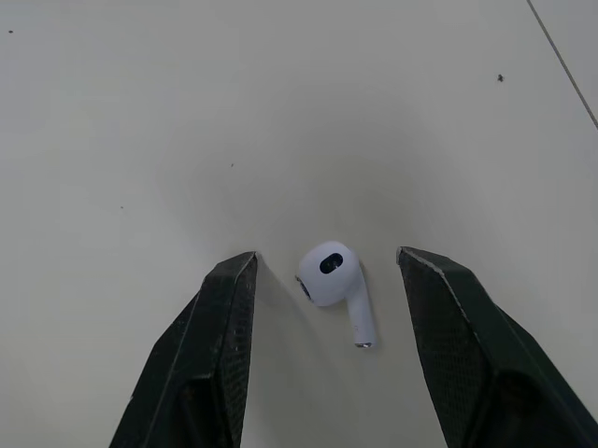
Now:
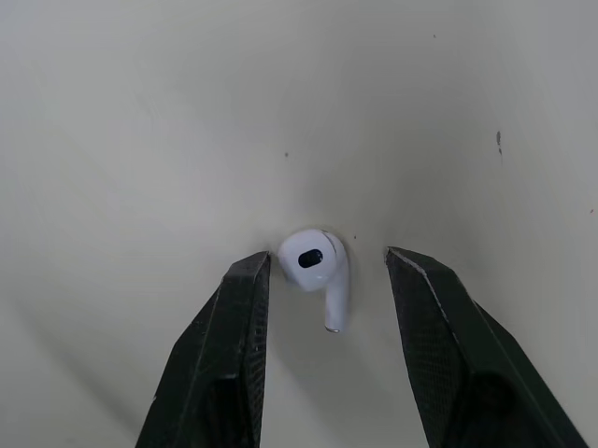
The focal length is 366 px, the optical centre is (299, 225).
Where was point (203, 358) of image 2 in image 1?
on the gripper
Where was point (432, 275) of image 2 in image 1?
on the gripper
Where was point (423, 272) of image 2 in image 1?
on the gripper
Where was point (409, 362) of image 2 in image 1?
on the gripper
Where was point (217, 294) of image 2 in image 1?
on the gripper
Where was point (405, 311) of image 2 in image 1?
on the gripper
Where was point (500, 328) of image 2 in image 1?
on the gripper
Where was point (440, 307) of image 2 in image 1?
on the gripper
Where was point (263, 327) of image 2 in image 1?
on the gripper
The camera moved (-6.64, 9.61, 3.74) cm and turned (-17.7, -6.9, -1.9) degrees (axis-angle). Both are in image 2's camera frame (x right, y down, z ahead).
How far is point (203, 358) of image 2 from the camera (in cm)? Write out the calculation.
Match in image 1: it moves with the camera, so can't triangulate
Depth ≈ 6.2 cm
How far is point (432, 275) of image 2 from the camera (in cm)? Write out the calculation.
Match in image 1: it moves with the camera, so can't triangulate
Depth ≈ 7.3 cm
